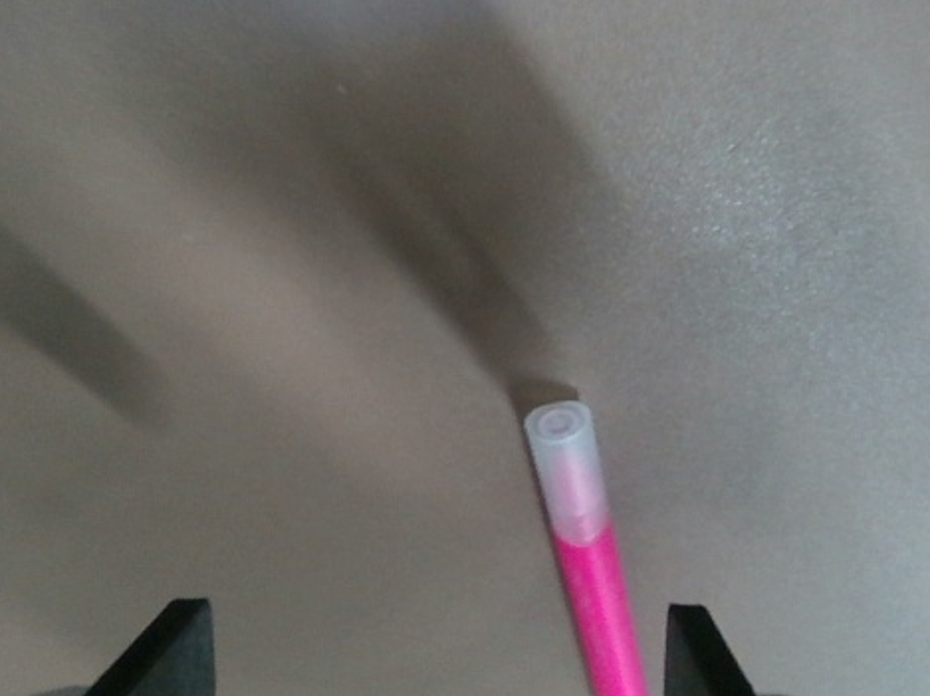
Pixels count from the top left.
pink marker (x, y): (591, 587)
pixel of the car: Car not visible
